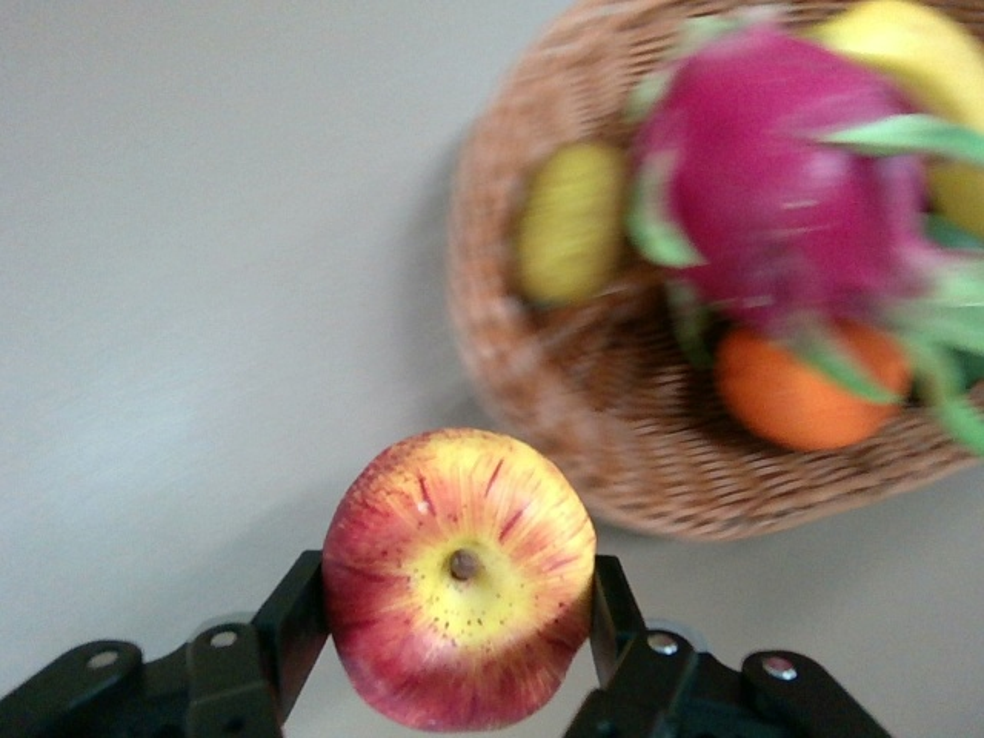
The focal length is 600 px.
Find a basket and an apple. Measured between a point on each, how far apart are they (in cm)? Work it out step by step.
Basket: at (592, 383), depth: about 28.5 cm
Apple: at (458, 554), depth: about 13.6 cm
Difference in the image plane: about 6.6 cm
Depth difference = 28.5 - 13.6 = 14.9 cm
Distance = sqrt(difference in the image plane^2 + depth difference^2) = sqrt(6.6^2 + 14.9^2) = 16.3 cm
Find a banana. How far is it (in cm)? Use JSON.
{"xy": [907, 39], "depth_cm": 25.5}
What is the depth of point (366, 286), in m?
0.291
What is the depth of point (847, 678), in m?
0.346
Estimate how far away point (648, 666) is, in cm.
10.6
